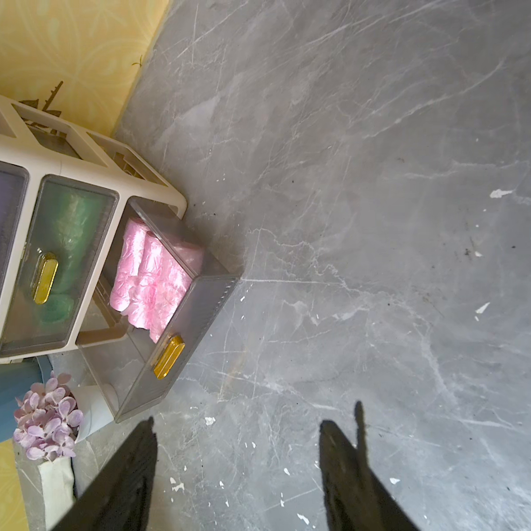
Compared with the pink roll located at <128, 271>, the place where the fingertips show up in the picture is lower.
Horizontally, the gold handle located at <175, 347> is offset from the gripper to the left.
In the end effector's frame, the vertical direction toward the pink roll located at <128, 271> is down.
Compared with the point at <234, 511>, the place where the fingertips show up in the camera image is higher.
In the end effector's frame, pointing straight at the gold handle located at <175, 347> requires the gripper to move down.
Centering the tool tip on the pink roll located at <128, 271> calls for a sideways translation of 12.1 cm left.
